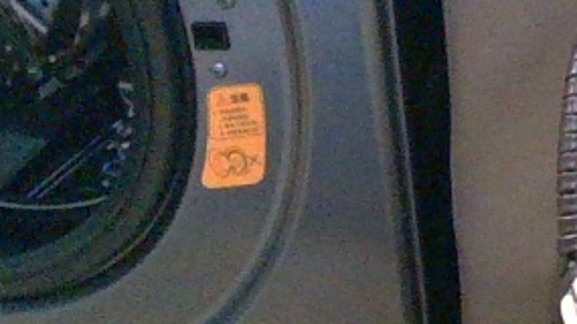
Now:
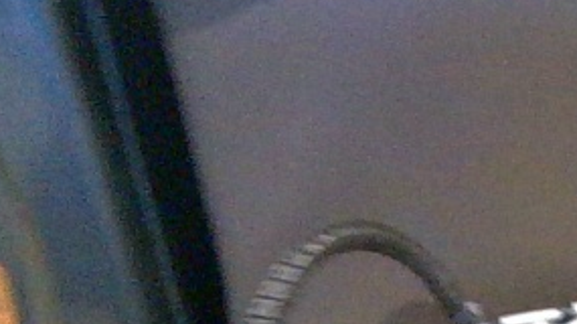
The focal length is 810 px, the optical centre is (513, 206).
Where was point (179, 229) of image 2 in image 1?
[412, 63]
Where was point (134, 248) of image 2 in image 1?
[381, 71]
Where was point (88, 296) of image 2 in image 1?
[335, 119]
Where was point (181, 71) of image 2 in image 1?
out of view
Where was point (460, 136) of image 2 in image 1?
out of view
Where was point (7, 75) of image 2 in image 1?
out of view
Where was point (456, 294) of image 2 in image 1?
out of view
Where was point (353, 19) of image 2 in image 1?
out of view
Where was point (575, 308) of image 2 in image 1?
out of view
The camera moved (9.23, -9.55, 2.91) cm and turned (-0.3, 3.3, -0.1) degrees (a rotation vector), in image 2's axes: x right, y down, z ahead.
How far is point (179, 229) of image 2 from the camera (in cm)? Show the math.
In image 1: (412, 63)
Lens distortion: small
Without the rotation = (412, 63) rotated by (0.3, -3.3, 0.1) degrees = (364, 57)
Shift in x = 364 - 179 = 185 px
Pixels from centre = 364 - 513 = -149 px
Depth = (focal length * move right - pixels from centre * move ahead) / shift = (810 * 9.23 - (-149) * 2.91) / 185 = (7476.3 - (-433.59)) / 185 = 7909.89 / 185 = 42.8 cm
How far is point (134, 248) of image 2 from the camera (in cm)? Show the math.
In image 1: (381, 71)
Lens distortion: small
Without the rotation = (381, 71) rotated by (0.3, -3.3, 0.1) degrees = (333, 65)
Shift in x = 333 - 134 = 199 px
Pixels from centre = 333 - 513 = -180 px
Depth = (focal length * move right - pixels from centre * move ahead) / shift = (810 * 9.23 - (-180) * 2.91) / 199 = (7476.3 - (-523.8)) / 199 = 8000.1 / 199 = 40.2 cm
